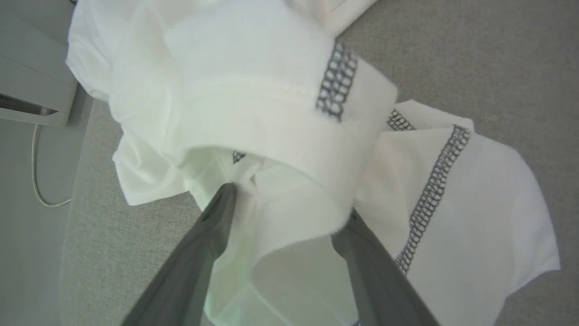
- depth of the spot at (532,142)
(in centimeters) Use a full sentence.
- Seen from the camera, the spot at (532,142) lies at a depth of 14cm.
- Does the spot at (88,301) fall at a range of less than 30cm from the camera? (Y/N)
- Y
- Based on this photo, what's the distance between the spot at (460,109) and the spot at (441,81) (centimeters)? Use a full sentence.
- From the spot at (460,109) to the spot at (441,81) it is 2cm.
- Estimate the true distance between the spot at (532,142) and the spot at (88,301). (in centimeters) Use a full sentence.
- As the crow flies, the spot at (532,142) to the spot at (88,301) is 34cm.
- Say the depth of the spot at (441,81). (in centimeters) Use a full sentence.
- From where the picture was taken, the spot at (441,81) is about 15cm away.
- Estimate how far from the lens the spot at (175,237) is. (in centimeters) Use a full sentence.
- In this image, the depth of the spot at (175,237) is roughly 16cm.
